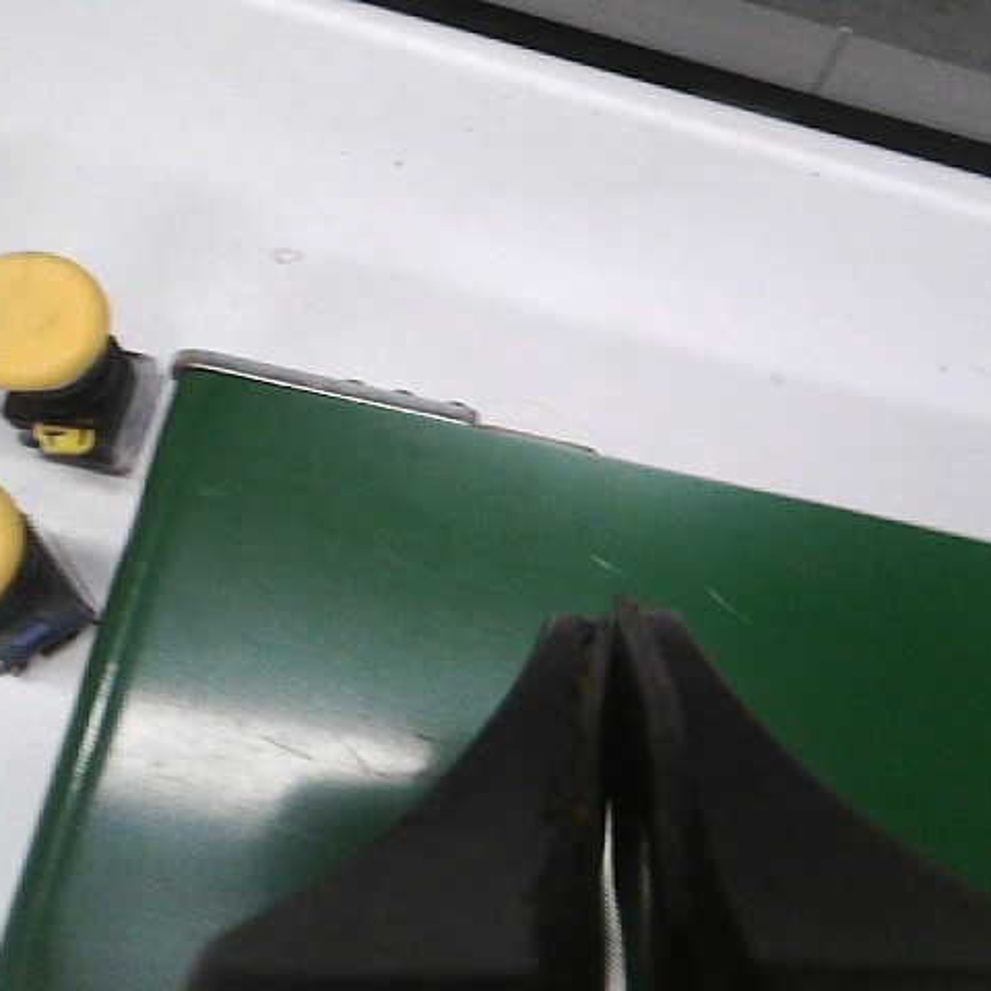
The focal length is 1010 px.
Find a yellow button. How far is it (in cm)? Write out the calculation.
Position in the image: (29, 310)
Endpoints: (26, 252), (26, 391)
Apparent size = 391 - 252 = 139 px
Actual size ≈ 3.6 cm
Distance = focal length · actual size / apparent size = 1010 · 3.6 / 139 = 26.2 cm
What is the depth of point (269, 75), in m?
0.377
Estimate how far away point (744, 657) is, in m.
0.267
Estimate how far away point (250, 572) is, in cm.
24.9
